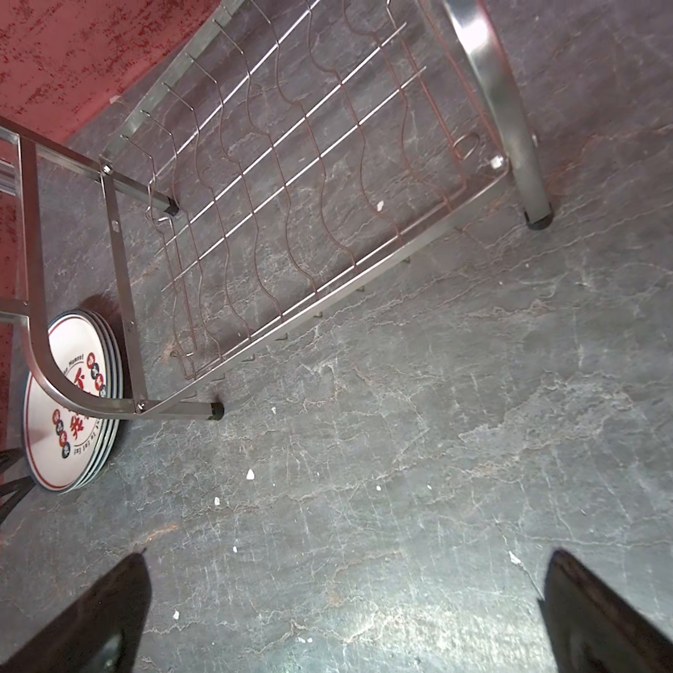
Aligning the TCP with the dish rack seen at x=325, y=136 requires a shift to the left.
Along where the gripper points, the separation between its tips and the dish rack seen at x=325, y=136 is thirteen inches.
